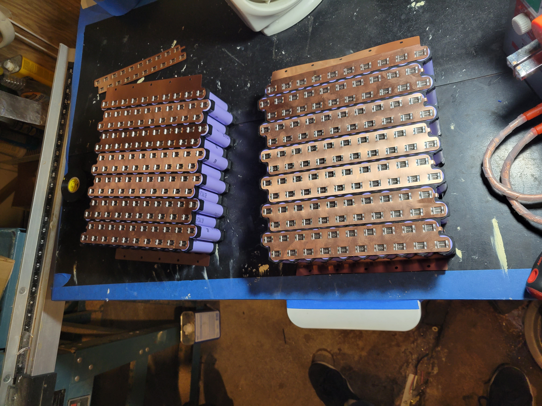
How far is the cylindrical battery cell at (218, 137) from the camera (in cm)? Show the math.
Endpoints: (208, 131), (231, 144)
Physical size ~ 4.2 cm
Size in pixels = sqrt((231 - 208)**2 + (144 - 131)**2) = 26 px
Focal length ~ 410 px
Depth = focal length * physical size / size in pixels = 410 * 4.2 / 26 = 66.2 cm
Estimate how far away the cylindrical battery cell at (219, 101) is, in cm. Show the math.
Endpoints: (209, 94), (228, 109)
Physical size ~ 3.9 cm
Size in pixels = sqrt((228 - 209)**2 + (109 - 94)**2) = 24 px
Depth = focal length * physical size / size in pixels = 410 * 3.9 / 24 = 66.6 cm
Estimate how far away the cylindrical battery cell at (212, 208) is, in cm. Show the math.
Endpoints: (199, 206), (225, 213)
Physical size ~ 4.3 cm
Size in pixels = sqrt((225 - 199)**2 + (213 - 206)**2) = 27 px
Depth = focal length * physical size / size in pixels = 410 * 4.3 / 27 = 65.3 cm
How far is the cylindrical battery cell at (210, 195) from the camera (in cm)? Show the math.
Endpoints: (198, 193), (221, 199)
Physical size ~ 3.8 cm
Size in pixels = sqrt((221 - 198)**2 + (199 - 193)**2) = 24 px
Depth = focal length * physical size / size in pixels = 410 * 3.8 / 24 = 64.9 cm
